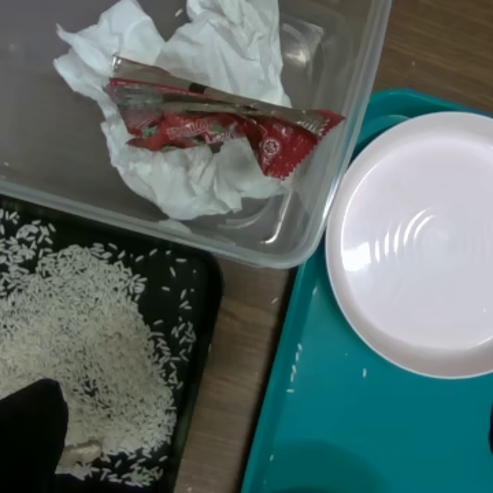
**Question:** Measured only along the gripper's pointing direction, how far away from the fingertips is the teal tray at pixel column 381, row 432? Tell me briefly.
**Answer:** 163 millimetres in the pointing direction.

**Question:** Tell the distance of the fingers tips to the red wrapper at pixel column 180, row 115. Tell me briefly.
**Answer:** Roughly 201 millimetres.

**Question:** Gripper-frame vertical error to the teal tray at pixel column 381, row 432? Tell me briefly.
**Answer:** A correction of 193 millimetres down.

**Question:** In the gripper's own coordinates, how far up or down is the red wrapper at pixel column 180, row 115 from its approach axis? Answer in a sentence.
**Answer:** It's 28 millimetres up.

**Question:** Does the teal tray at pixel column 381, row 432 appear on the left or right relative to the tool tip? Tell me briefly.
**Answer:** Right!

